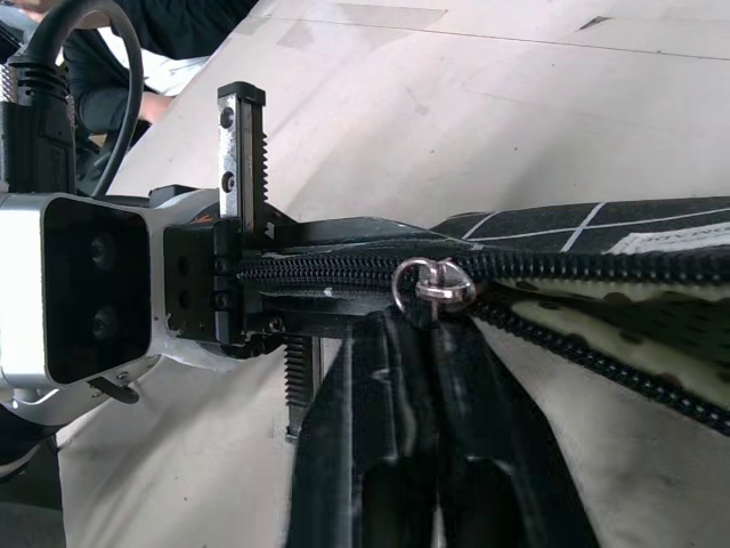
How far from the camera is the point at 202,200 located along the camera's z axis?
170 mm

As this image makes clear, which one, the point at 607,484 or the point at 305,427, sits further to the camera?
the point at 607,484

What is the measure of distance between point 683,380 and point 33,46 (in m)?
0.163

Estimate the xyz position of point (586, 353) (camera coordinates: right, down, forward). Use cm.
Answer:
(3.7, 1.3, 7.3)

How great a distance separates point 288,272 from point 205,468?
16.1 centimetres

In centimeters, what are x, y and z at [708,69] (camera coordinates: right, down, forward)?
(14.1, -8.3, 17.9)

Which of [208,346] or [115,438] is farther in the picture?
[115,438]

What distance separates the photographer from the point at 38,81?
0.116 meters

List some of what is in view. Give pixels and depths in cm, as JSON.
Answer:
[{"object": "grid pouch", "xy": [593, 217], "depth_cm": 10.0}, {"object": "metal slider", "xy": [435, 283], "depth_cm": 8.2}]

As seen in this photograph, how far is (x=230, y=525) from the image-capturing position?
20.2 centimetres

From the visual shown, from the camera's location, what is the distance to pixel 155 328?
0.134 metres

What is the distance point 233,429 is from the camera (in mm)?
228

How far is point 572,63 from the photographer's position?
0.718ft

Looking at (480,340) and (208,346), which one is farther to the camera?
(208,346)

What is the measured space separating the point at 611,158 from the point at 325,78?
0.232 meters

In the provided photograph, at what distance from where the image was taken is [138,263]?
121mm

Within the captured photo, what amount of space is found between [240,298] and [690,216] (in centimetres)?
10.7

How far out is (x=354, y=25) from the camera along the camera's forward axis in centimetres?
36.3
